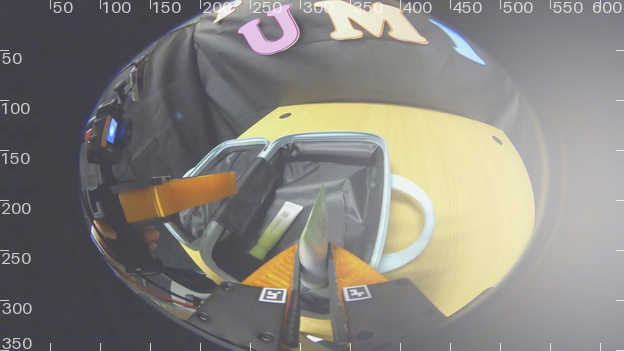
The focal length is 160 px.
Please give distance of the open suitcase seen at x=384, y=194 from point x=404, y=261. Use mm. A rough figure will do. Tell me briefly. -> Looks like 121 millimetres.
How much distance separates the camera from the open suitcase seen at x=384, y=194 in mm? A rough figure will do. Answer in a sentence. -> It's about 185 millimetres away.
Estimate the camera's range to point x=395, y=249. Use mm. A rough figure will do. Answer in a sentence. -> It's roughly 194 millimetres from the lens.
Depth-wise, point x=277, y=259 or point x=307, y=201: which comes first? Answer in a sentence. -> That would be point x=277, y=259.
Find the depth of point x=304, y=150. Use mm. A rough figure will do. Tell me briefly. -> 325 millimetres or so.
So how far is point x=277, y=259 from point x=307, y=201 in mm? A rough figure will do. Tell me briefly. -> approx 190 millimetres
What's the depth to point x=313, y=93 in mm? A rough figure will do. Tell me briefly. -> Around 561 millimetres.
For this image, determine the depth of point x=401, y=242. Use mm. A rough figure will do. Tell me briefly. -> Roughly 200 millimetres.
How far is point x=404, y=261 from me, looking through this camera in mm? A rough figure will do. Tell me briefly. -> About 168 millimetres.
